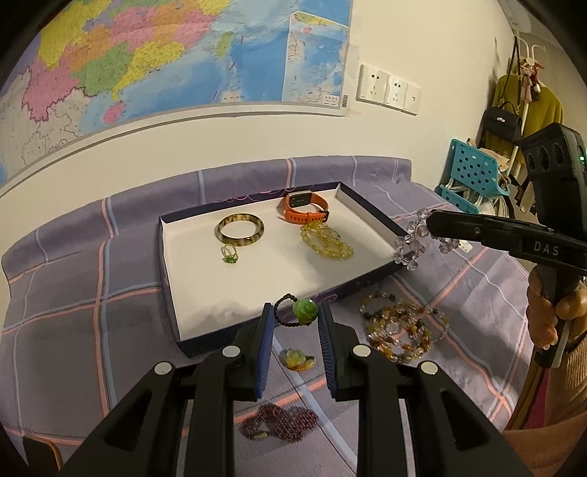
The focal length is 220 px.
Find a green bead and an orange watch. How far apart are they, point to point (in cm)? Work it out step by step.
Green bead: pixel (304, 308), depth ≈ 12.5 cm
Orange watch: pixel (296, 199), depth ≈ 34.1 cm
Gap across the image ≈ 11.5 cm
Depth gap = 34.1 − 12.5 = 21.6 cm
Straight-line distance = √(gap across the image² + depth gap²) = √(11.5² + 21.6²) = 24.5 cm
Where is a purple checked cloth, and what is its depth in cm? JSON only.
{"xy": [102, 279], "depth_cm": 20.2}
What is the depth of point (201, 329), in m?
0.186
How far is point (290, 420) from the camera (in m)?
0.137
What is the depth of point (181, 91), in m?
0.240
